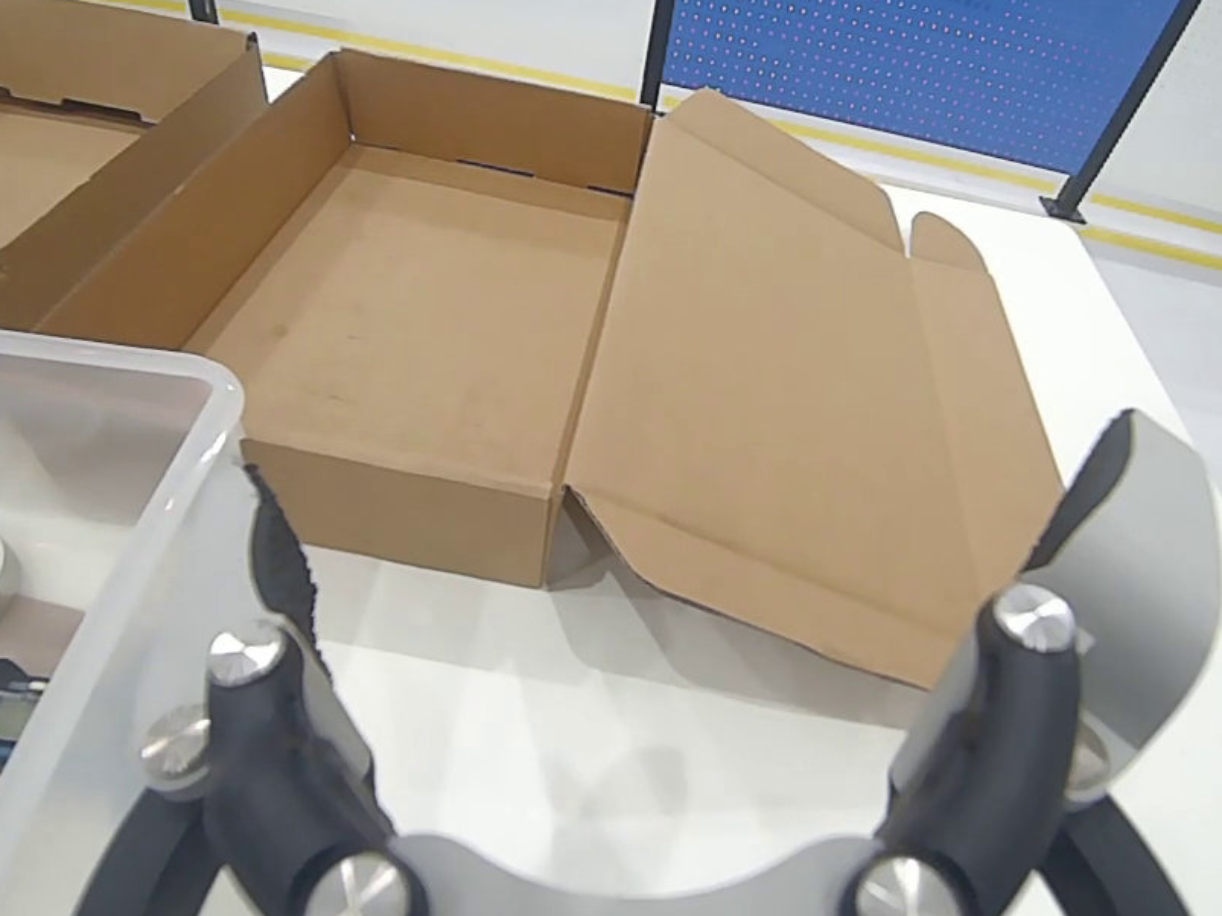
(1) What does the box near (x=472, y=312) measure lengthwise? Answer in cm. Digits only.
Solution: 48
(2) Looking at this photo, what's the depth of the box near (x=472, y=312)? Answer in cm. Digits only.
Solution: 41
